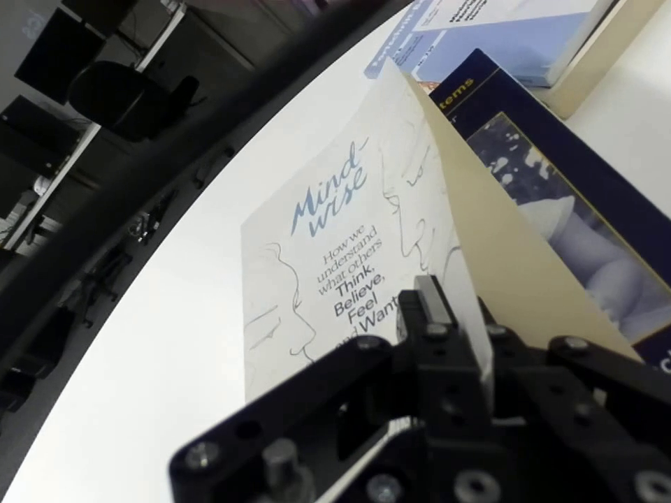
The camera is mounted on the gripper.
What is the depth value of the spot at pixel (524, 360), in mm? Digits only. 115
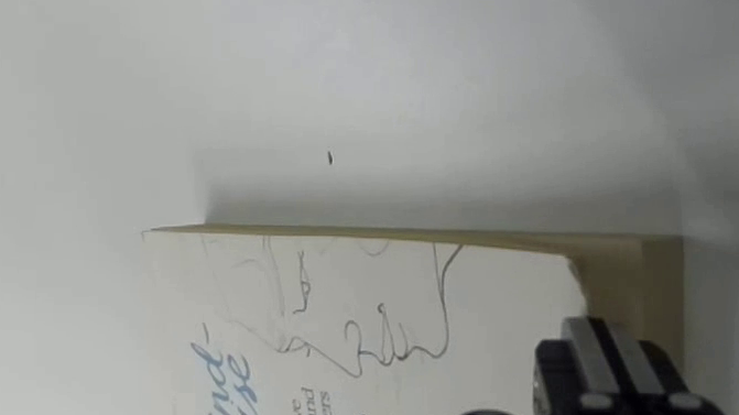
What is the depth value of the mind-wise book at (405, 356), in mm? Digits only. 232
